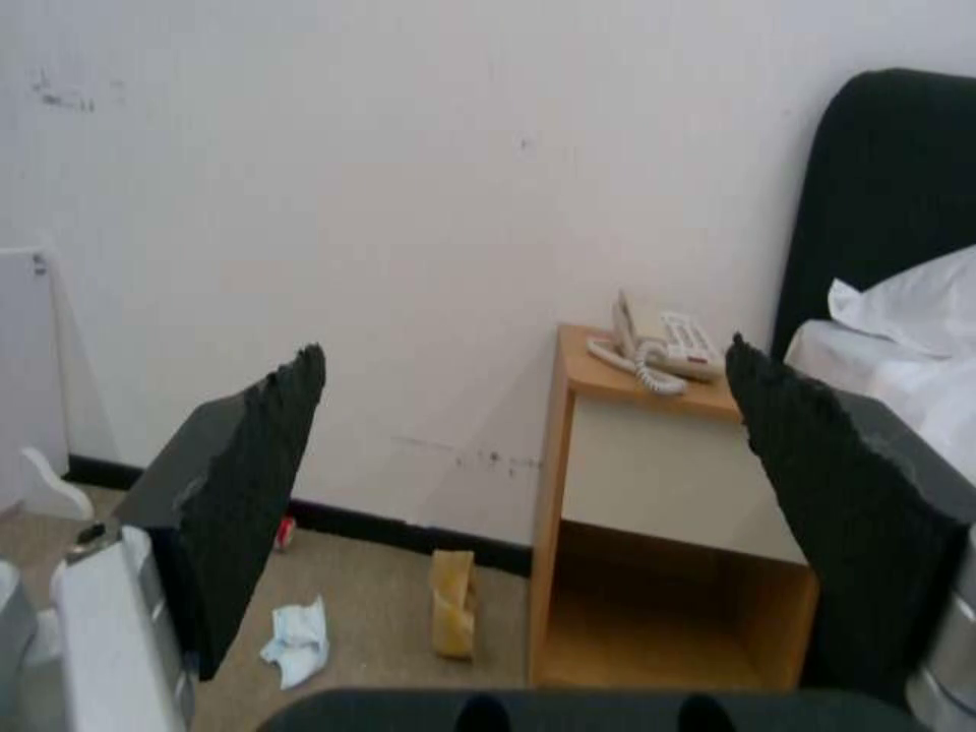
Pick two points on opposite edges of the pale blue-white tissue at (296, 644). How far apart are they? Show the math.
Physical size ≈ 11.4 cm
Opposite edges: (261, 654), (326, 636)
Size in pixels = √((326 − 261)² + (654 − 636)²) = 67 px
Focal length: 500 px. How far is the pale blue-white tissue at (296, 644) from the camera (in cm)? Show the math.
Distance = focal length × physical size ÷ size in pixels = 500 × 11.4 ÷ 67 = 85.1 cm
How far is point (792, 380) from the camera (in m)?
0.105
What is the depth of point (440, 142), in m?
1.008
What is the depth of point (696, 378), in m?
0.795
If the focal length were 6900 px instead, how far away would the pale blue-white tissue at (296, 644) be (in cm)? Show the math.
Distance = focal length × physical size ÷ size in pixels = 6900 × 11.4 ÷ 67 = 1174.0 cm
